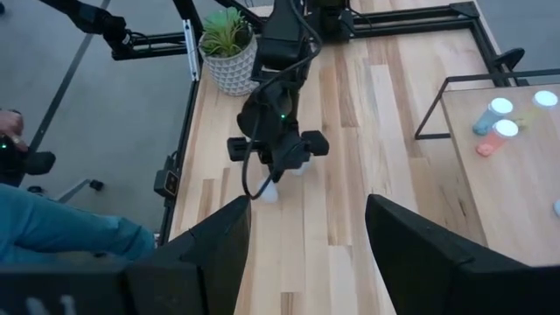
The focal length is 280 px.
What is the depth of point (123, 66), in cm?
210.0
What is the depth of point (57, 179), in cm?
168.2
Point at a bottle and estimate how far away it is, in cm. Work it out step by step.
Pixel: (504, 130)
Opposite edges: (477, 151), (514, 122)
Apparent size = √((514 − 477)² + (151 − 122)²) = 47 px
True size ≈ 6.3 cm
Depth = focal length × true size ÷ apparent size = 280 × 6.3 ÷ 47 = 37.5 cm
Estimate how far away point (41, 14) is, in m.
2.58
